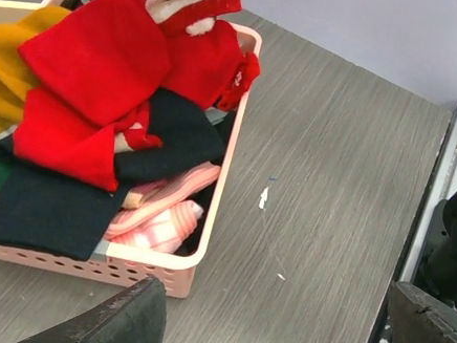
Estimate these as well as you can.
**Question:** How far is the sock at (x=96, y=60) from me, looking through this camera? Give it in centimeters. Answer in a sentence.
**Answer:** From the viewpoint of this photo, the sock at (x=96, y=60) is 34 centimetres away.

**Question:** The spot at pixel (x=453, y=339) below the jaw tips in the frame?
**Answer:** Yes.

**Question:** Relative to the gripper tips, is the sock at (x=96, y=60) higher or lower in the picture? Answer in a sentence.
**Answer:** The sock at (x=96, y=60) is higher in the picture.

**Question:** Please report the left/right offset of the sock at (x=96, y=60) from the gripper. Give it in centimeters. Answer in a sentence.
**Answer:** The horizontal offset in the image from the tool tip to the sock at (x=96, y=60) is 14 centimetres to the left.

